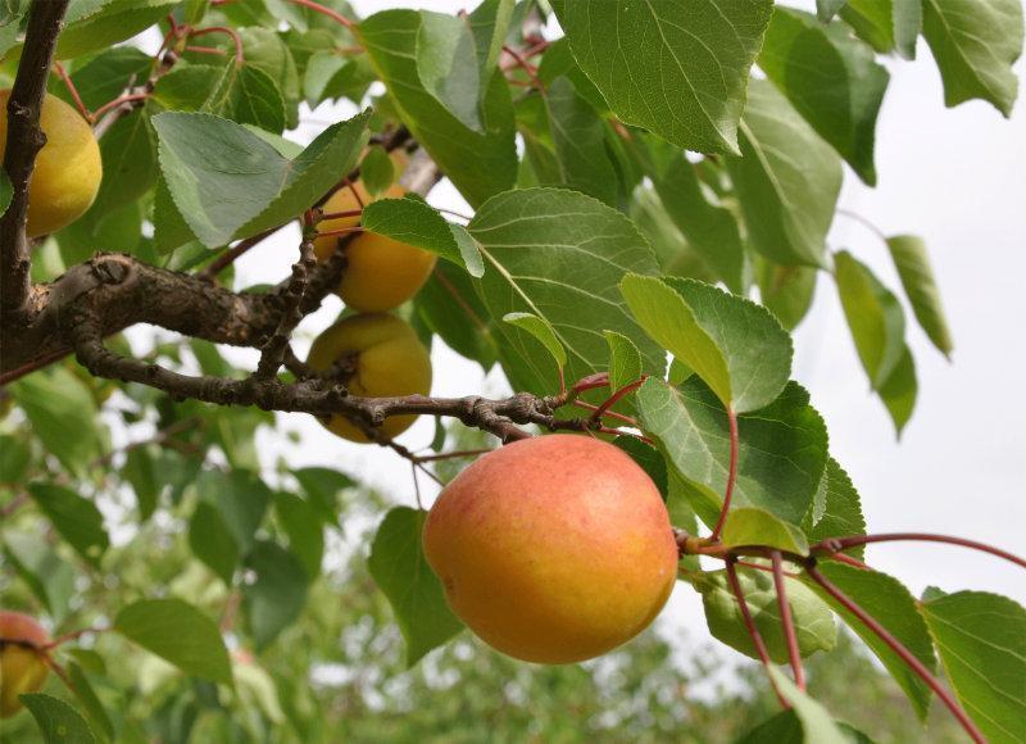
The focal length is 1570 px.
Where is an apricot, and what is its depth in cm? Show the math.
Pixel: (552, 549)
Opposite edges: (423, 534), (675, 562)
Size in pixels = √((675 - 423)² + (562 - 534)²) = 254 px
Real size ≈ 5.3 cm
Distance = focal length · real size / size in pixels = 1570 · 5.3 / 254 = 32.8 cm
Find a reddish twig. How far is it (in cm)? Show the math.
Pixel: (788, 621)
Opposite edges: (773, 550), (800, 689)
Size in pixels = √((800 - 773)² + (689 - 550)²) = 142 px
Real size ≈ 2.9 cm
Distance = focal length · real size / size in pixels = 1570 · 2.9 / 142 = 32.1 cm
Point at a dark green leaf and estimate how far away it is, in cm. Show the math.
Pixel: (177, 636)
Opposite edges: (125, 608), (231, 668)
Size in pixels = √((231 - 125)² + (668 - 608)²) = 122 px
Real size ≈ 4.4 cm
Distance = focal length · real size / size in pixels = 1570 · 4.4 / 122 = 56.6 cm
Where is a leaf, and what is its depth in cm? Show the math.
Pixel: (245, 172)
Opposite edges: (166, 177), (350, 164)
Size in pixels = √((350 - 166)² + (177 - 164)²) = 184 px
Real size ≈ 4.1 cm
Distance = focal length · real size / size in pixels = 1570 · 4.1 / 184 = 35.0 cm
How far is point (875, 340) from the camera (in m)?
0.653
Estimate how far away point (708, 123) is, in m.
0.355
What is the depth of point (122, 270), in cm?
43.6
